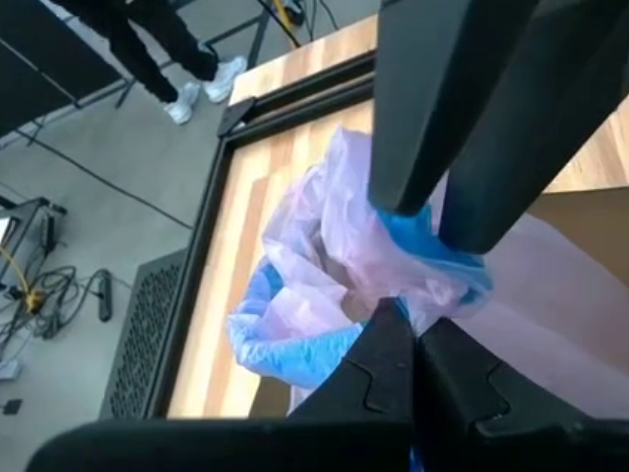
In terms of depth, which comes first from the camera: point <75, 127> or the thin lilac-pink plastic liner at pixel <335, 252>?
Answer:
the thin lilac-pink plastic liner at pixel <335, 252>
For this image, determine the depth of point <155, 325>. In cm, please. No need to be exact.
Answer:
98 centimeters
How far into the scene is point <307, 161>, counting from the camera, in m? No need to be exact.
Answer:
0.65 meters
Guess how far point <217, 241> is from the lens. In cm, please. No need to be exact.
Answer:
67 centimeters
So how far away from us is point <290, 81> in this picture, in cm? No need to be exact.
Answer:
77 centimeters
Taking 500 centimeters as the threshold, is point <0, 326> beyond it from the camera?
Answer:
nope
